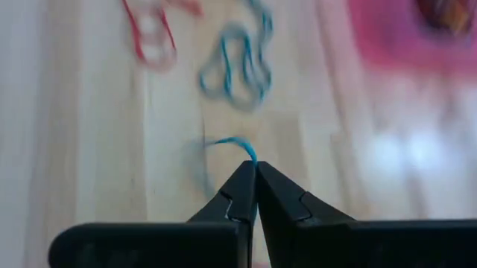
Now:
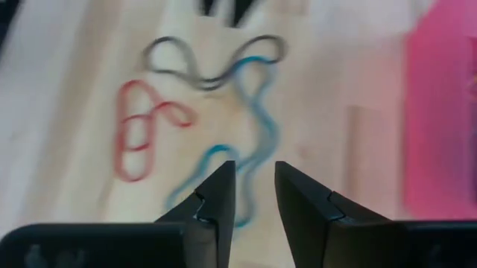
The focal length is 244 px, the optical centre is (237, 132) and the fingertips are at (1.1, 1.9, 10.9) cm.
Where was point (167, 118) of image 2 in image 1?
[176, 6]
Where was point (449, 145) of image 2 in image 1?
out of view
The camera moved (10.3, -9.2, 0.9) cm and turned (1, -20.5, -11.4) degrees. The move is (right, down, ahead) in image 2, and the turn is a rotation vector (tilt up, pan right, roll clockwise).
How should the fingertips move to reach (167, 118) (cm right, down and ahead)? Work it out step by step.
Same point in image 1: (176, 6)
Lens distortion: small
With the camera's turn undone = (176, 6) rotated by (-1, 20.5, 11.4) degrees = (289, 11)
Shift in x = 289 - 167 = 122 px
Pixels from centre = 289 - 237 = 52 px
Depth = (focal length * move right - pixels from centre * move ahead) / shift = (244 * 10.3 - 52 * 0.9) / 122 = (2513.2 - 46.8) / 122 = 2466.4 / 122 = 20.2 cm
Right of the camera = (x - centre x) * depth / focal length = (167 - 237) * 20.2 / 244 = -5.8 cm
Down from the camera = (y - centre y) * depth / focal length = (118 - 132) * 20.2 / 244 = -1.2 cm
Offset = (right, down, depth) - fingertips = (-5.8, -1.2, 20.2) - (1.1, 1.9, 10.9) = (-6.9, -3.1, 9.3) cm
Is that point where the fingertips would close? no
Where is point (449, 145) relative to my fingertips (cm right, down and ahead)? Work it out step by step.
Same point in image 1: out of view, so can't triangulate
Depth ≈ 14.2 cm
Right of the camera ≈ 12.6 cm
Down from the camera ≈ 0.8 cm
Offset = (right, down, depth) - fingertips = (12.6, 0.8, 14.2) - (1.1, 1.9, 10.9) = (11.5, -1.1, 3.3) cm
Is that point where the fingertips would close? no
